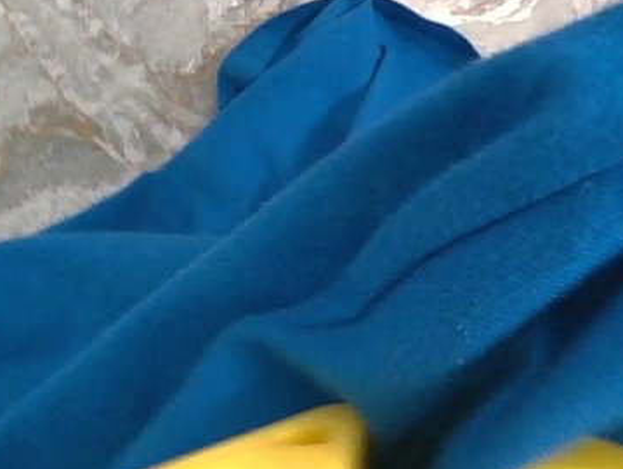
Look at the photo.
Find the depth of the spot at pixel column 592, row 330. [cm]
6.9 centimetres

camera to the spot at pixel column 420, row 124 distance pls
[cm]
8.6 centimetres

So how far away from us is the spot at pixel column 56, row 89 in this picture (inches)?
13.0 inches

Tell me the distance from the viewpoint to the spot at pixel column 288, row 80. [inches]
13.1 inches

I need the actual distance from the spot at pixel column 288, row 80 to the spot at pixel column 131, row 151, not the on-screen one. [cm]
8.1 centimetres

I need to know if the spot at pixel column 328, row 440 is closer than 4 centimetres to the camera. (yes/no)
no

